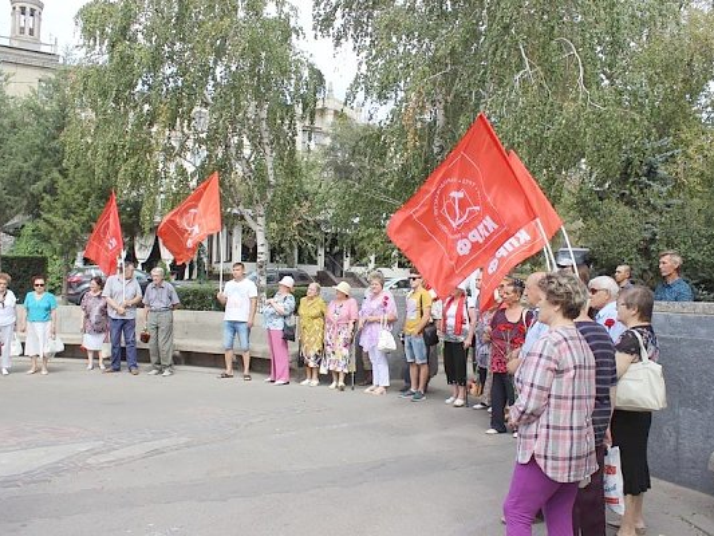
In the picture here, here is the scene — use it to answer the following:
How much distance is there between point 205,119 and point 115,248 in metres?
6.61

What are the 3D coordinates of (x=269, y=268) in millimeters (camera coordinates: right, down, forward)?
(-4106, 32, 35294)

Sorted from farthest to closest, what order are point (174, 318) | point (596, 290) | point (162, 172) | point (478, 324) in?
point (162, 172)
point (174, 318)
point (478, 324)
point (596, 290)

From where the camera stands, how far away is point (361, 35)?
18.6 meters

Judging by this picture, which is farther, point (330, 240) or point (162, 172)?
point (330, 240)

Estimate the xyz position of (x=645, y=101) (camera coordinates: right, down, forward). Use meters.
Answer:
(5.66, -3.28, 14.74)

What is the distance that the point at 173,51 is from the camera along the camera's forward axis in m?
18.2

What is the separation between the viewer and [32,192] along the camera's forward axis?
26620mm

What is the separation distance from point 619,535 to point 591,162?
10859 millimetres

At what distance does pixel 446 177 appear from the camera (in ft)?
22.8

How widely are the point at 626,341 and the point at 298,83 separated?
1501 centimetres

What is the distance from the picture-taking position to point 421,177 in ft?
56.9

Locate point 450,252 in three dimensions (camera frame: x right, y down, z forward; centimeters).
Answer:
(86, -14, 684)

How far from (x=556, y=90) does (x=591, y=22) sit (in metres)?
1.38

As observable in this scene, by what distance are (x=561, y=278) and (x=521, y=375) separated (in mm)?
569

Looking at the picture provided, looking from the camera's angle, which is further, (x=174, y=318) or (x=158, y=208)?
(x=158, y=208)

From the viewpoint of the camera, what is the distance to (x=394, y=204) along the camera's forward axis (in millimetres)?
18661

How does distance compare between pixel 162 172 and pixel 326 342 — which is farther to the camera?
pixel 162 172

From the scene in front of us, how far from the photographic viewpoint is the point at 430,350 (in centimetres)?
1074

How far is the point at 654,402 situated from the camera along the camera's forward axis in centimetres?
450

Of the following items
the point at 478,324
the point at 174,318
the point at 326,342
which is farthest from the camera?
the point at 174,318

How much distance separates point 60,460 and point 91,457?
27 centimetres

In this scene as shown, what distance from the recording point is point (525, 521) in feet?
12.3
